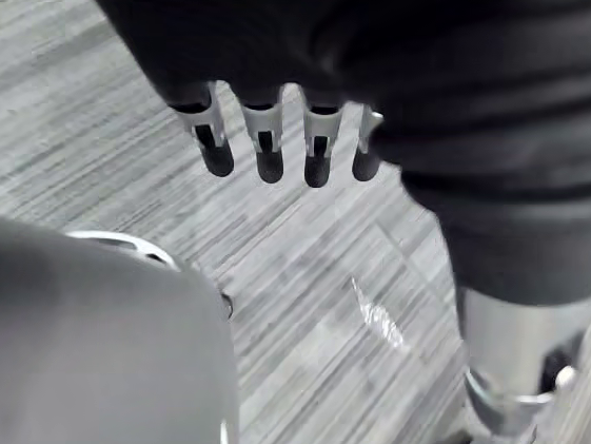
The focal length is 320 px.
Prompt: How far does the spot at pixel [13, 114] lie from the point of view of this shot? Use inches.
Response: 19.3

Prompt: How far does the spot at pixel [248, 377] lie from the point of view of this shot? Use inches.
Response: 20.6

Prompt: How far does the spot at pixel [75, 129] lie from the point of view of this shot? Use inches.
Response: 20.2

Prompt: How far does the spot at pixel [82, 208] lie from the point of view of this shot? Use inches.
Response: 19.5

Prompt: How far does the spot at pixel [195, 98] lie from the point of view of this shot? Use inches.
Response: 3.7

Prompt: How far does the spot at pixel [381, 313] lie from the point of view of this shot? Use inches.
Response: 24.2

